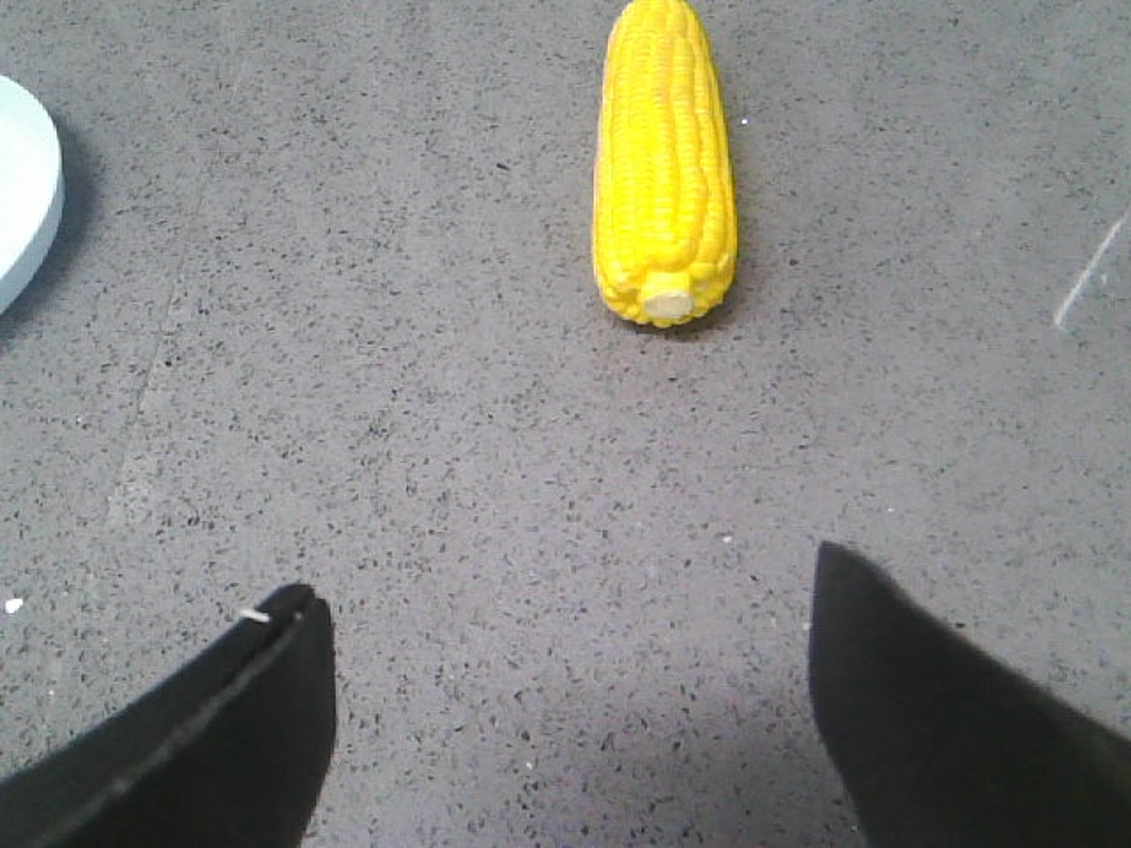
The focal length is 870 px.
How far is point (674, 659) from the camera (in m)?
0.26
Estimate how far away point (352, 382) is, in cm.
30.9
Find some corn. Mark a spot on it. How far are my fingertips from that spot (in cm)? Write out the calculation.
Where the fingertips would meet: pixel (582, 642), depth ≈ 11.7 cm
Corn: pixel (667, 163), depth ≈ 30.0 cm
Forward = object depth − fingertip depth = 30.0 − 11.7 = 18.3 cm
Right of the fingertips ≈ 3.4 cm
Down from the fingertips ≈ -11.5 cm
Straight-line distance = √(forward² + right² + down²) = √(18.3² + 3.4² + (-11.5)²) = 21.9 cm
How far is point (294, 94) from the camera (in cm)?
39.4
